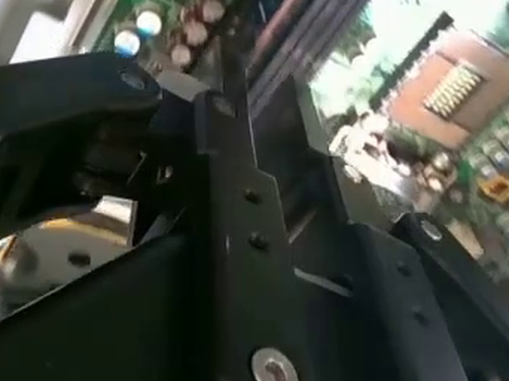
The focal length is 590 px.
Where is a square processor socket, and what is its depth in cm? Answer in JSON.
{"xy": [450, 97], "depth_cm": 21.3}
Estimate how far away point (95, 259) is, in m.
0.259
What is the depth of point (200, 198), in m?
0.093
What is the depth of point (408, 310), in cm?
8.0
